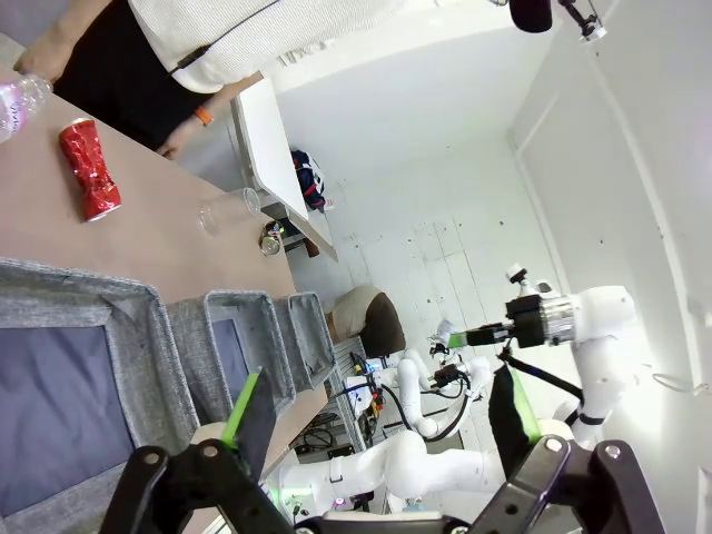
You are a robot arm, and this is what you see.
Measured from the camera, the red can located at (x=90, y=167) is 40 centimetres away.
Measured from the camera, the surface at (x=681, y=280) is 168 centimetres away.
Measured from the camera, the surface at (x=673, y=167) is 152 centimetres away.
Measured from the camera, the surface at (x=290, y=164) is 178 centimetres away.
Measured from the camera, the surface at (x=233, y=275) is 83 centimetres away.
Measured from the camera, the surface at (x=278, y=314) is 85 centimetres away.
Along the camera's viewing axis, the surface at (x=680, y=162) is 146 centimetres out.
